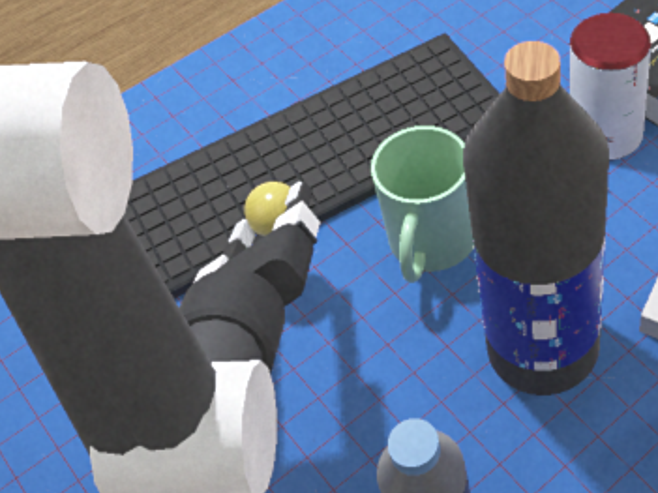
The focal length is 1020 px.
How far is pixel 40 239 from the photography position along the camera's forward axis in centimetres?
40.6

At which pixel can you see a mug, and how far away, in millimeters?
[428,222], 784 millimeters

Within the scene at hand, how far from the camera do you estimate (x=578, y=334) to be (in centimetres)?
69.6

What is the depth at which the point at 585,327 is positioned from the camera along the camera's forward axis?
695mm

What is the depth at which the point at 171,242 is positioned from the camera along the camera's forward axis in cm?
88.5

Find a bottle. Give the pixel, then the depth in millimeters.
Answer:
(426, 492), 623 millimeters

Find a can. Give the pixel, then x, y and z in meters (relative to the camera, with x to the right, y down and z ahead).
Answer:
(612, 77), at (0.223, -0.133, 0.781)

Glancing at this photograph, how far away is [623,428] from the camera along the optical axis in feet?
2.40

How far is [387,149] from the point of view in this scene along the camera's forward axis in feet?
2.65

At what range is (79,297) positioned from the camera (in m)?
0.43
